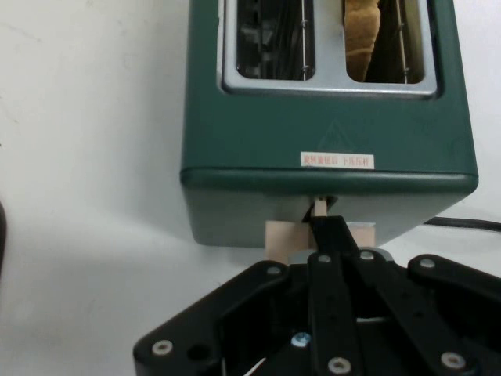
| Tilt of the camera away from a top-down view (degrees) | 18 degrees |
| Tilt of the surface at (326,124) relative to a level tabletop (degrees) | 1 degree |
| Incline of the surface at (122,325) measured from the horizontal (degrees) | 0 degrees |
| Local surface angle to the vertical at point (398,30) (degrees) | 8 degrees |
